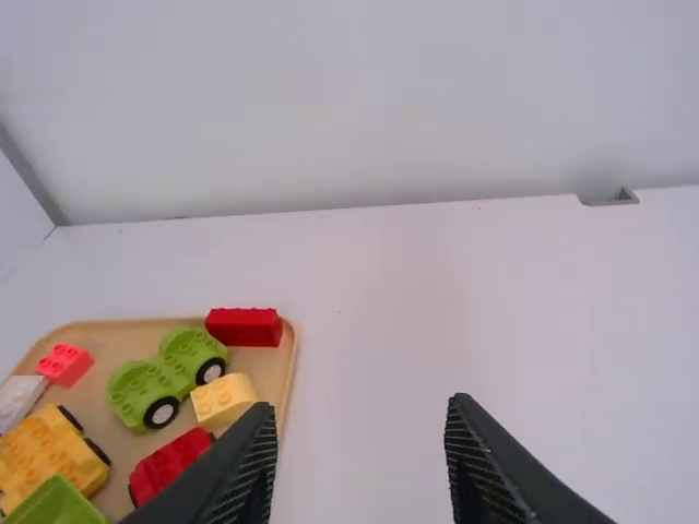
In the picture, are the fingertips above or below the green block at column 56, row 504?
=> Above.
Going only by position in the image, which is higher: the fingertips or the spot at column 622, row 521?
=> The fingertips.
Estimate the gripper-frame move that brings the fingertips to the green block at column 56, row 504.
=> Left by 19.5 centimetres; down by 18.5 centimetres; forward by 10.7 centimetres.
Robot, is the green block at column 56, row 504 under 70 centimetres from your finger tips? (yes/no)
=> Yes.
